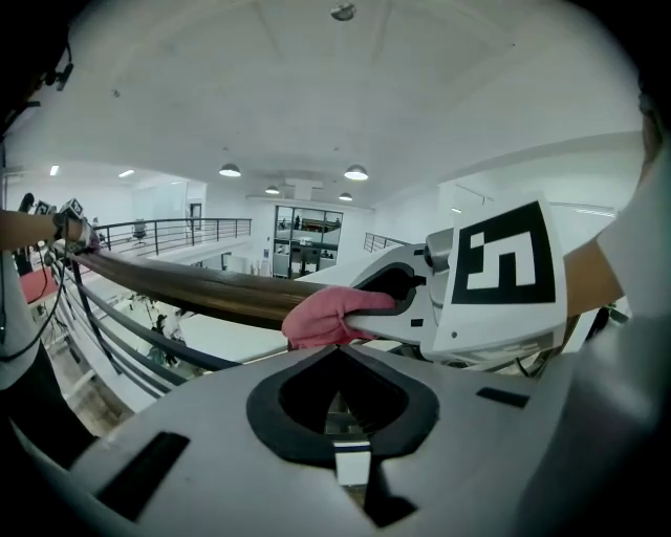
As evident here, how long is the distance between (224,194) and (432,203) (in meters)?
6.976

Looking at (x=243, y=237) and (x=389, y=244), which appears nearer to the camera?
(x=389, y=244)

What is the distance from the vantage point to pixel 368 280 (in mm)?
202

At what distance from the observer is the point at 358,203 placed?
7258 mm

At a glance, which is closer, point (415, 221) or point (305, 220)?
point (415, 221)

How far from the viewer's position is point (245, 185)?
20.258 ft

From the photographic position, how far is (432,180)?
7.941ft

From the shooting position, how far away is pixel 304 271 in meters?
8.568

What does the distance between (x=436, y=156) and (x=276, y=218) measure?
749.1 centimetres

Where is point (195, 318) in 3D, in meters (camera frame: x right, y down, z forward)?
(-2.338, 0.842, 2.064)

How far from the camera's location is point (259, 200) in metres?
7.243

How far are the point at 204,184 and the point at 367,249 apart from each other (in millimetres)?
7137

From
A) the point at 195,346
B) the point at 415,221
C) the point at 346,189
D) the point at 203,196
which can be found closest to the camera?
the point at 195,346

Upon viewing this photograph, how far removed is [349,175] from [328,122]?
1.436 m

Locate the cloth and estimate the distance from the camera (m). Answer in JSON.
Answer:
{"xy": [327, 318], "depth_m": 0.194}

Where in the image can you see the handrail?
[189,288]

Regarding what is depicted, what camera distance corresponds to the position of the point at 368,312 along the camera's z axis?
0.182 m

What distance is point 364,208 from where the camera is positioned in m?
7.302

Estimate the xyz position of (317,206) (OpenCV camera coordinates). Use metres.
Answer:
(-0.921, -2.956, 7.296)
